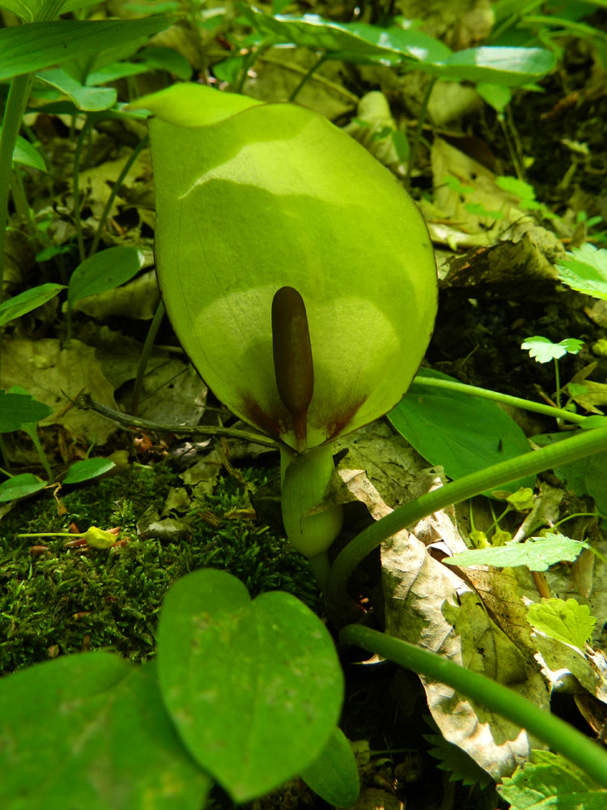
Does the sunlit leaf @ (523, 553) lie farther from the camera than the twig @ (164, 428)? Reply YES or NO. NO.
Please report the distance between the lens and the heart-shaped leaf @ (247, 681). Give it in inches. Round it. ~7 inches.
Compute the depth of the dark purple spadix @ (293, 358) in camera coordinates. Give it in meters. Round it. ~0.23 meters.
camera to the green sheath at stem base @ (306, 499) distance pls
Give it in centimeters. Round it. ~25 centimeters.
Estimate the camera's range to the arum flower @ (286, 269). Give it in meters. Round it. ~0.25 meters.
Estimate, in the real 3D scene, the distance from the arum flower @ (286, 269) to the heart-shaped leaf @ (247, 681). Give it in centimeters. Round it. ~12 centimeters.
